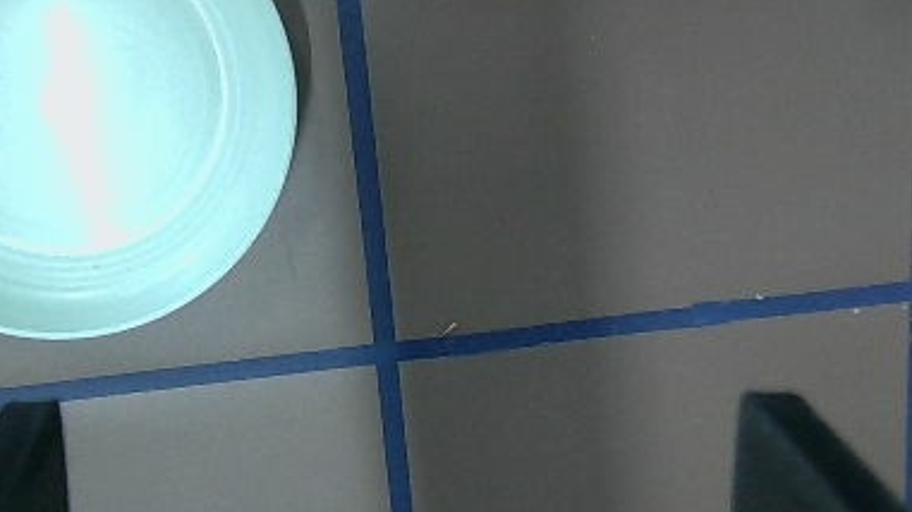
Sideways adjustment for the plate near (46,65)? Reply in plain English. 5.1 inches to the left to line up with the plate.
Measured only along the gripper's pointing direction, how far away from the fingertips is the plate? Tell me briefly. Approx. 11.9 inches.
